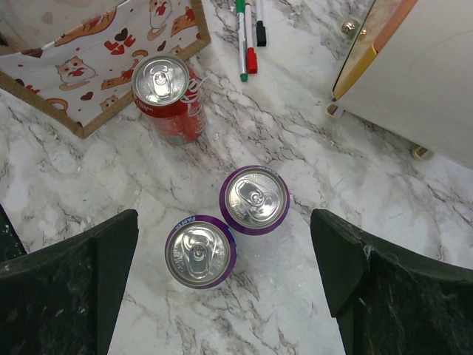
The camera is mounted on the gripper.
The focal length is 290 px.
gripper opening for the red can seen at (165, 84): 6.0 centimetres
the purple can seen at (253, 201) physical width: 6.1 centimetres
measured depth of the red can seen at (165, 84): 27.0 centimetres
Euclidean the red can seen at (165, 84)–the purple can seen at (253, 201): 13.6 centimetres
depth to the purple can seen at (253, 201): 25.5 centimetres
